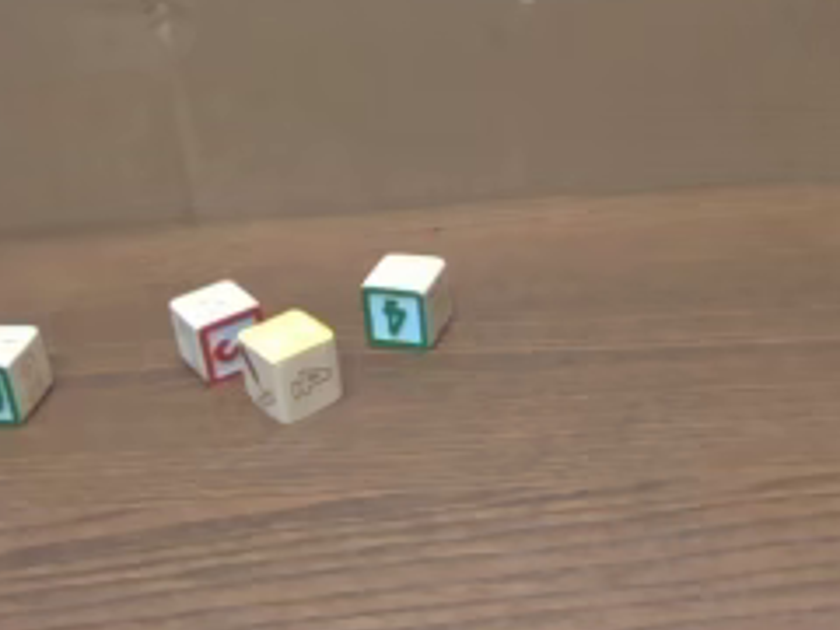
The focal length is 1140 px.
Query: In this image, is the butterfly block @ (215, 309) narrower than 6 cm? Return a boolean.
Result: True
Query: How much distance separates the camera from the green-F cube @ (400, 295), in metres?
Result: About 0.485 m
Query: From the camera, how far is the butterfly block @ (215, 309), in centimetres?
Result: About 47.8 cm
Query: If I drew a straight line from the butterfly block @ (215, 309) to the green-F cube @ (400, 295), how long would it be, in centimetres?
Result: About 7.8 cm
